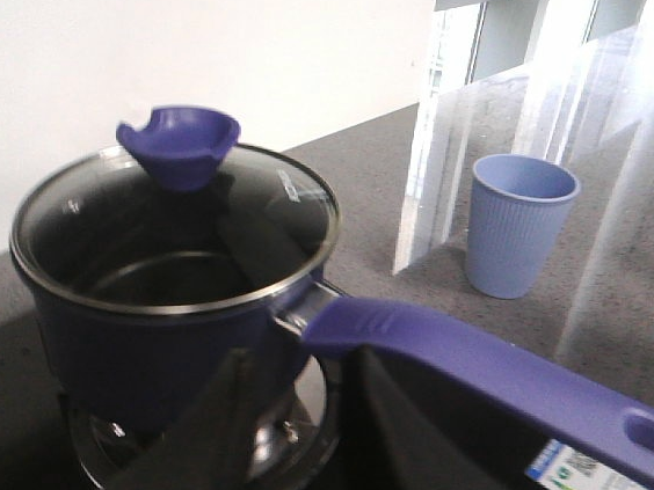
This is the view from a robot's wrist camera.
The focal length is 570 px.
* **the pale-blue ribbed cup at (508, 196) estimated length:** 120 millimetres
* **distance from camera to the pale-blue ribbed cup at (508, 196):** 438 millimetres
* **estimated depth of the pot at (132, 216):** 293 millimetres
